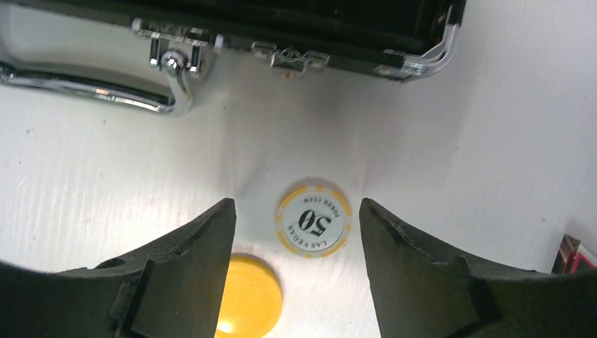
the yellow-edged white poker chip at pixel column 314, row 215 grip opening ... 4cm.
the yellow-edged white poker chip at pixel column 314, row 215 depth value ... 16cm.
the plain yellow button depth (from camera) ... 16cm.
